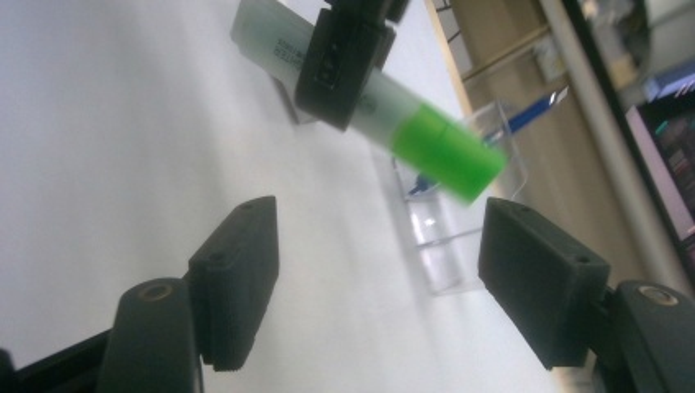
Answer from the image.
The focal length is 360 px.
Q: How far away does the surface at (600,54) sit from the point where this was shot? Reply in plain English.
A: About 104.8 cm.
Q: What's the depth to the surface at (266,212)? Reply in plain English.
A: It's about 8.9 cm away.
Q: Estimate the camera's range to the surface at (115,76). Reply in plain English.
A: 16.9 cm, roughly.
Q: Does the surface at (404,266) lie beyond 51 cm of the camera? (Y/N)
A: N
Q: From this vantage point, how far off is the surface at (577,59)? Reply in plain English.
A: Its depth is about 148.0 cm.
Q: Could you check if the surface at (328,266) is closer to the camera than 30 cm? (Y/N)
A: Y
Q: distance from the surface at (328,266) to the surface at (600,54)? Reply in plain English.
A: Around 121.5 cm.
